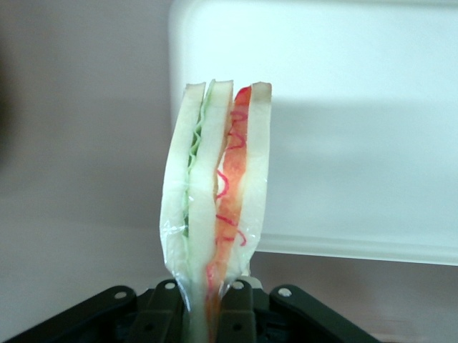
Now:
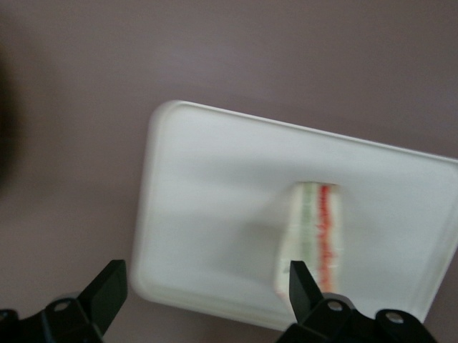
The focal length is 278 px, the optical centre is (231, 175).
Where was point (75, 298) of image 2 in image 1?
on the gripper
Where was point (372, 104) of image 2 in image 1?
out of view
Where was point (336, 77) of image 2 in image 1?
out of view
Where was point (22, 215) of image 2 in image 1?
[31, 180]
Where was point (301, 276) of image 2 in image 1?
on the gripper
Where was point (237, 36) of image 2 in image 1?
out of view
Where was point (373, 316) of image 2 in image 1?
on the gripper
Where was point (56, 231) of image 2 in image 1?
[74, 192]
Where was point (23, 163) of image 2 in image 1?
[13, 116]
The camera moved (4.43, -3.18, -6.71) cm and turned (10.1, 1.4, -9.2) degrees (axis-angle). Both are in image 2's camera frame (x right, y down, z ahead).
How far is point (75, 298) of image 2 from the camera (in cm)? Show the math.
In image 1: it moves with the camera, so can't triangulate
Estimated depth ≈ 11.0 cm
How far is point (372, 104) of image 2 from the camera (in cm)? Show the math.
In image 1: out of view, so can't triangulate
Estimated depth ≈ 31.1 cm
